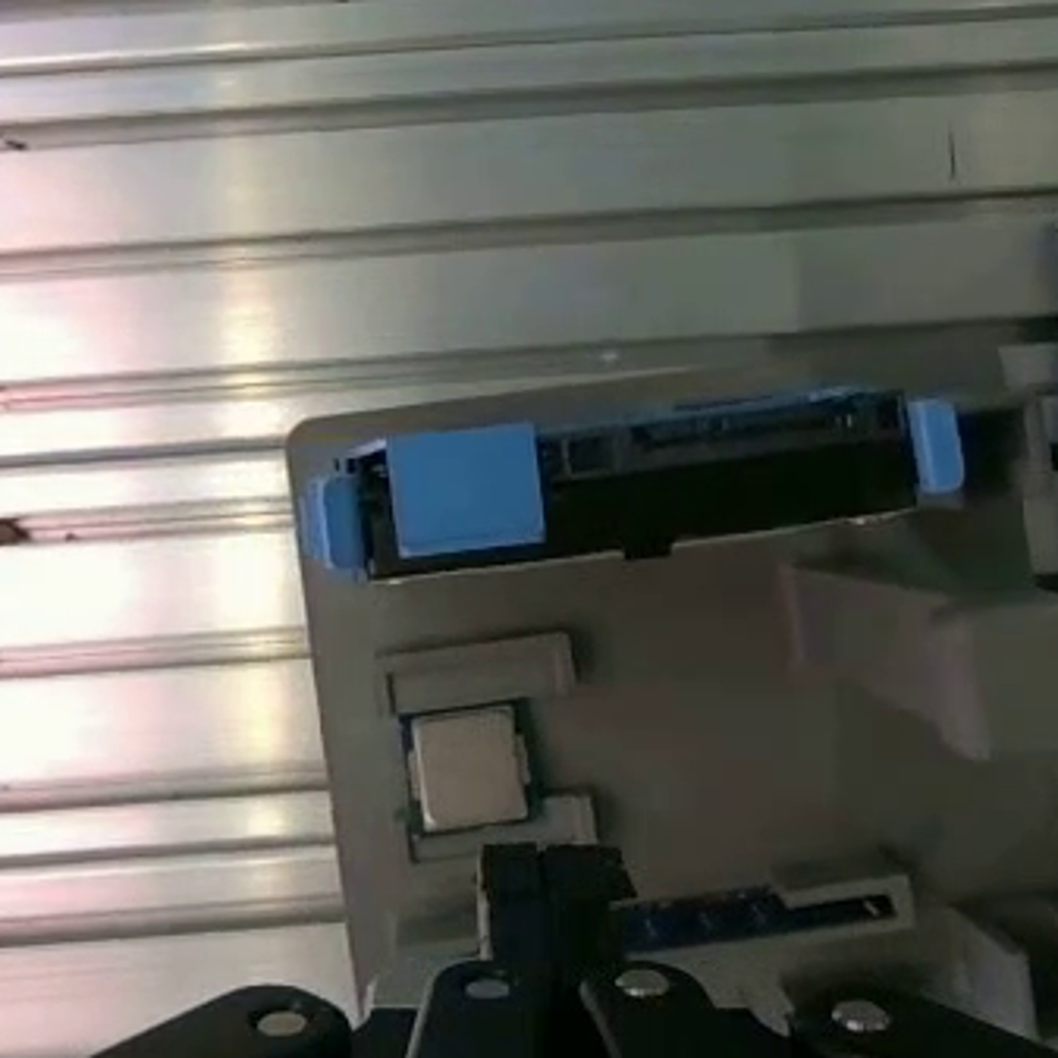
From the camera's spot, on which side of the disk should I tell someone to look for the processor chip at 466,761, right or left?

left

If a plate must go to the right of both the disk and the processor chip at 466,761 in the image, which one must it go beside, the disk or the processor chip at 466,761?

the disk

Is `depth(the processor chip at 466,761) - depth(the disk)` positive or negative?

positive

